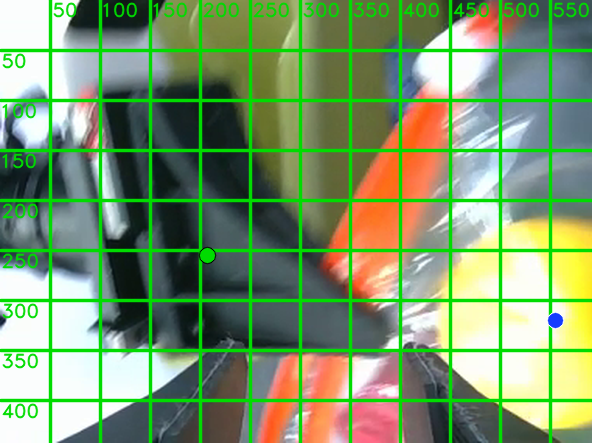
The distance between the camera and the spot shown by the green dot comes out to 22.5 centimetres.
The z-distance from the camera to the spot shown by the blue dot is 18.6 centimetres.
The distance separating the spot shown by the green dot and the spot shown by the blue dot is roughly 12.2 centimetres.
